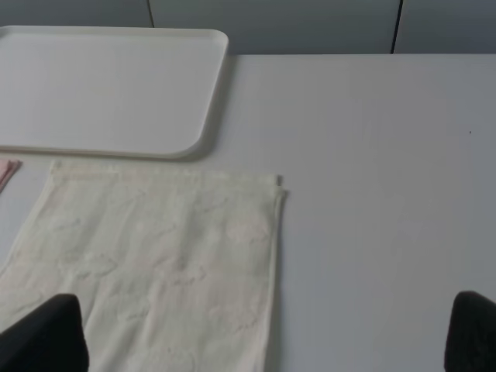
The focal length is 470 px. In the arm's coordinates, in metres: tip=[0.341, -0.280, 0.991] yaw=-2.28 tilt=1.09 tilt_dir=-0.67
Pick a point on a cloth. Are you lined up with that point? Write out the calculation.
Cloth: pixel (164, 251)
Going straight down, the gripper lands: below the image
Error right in the image: about -0.091 m
Error up in the image: about 0.184 m
Image right, in the arm's axes = (cos(yaw), sin(yaw)) = (cos(-2.28), sin(-2.28)) = (-0.651, -0.759)
Image up, in the arm's axes = (-sin(yaw), cos(yaw)) = (0.759, -0.651)
Move = error right * image right + error up * image up = -0.091 * (-0.651, -0.759) + 0.184 * (0.759, -0.651) = (0.199, -0.051) m
Goal = tip + move = (0.341, -0.280) + (0.199, -0.051) = (0.540, -0.331) m
Length of the move = sqrt(0.199^2 + (-0.051)^2) = 0.205 m
Lined up (within 0.02 m)? 0.205 >= 0.02, so no
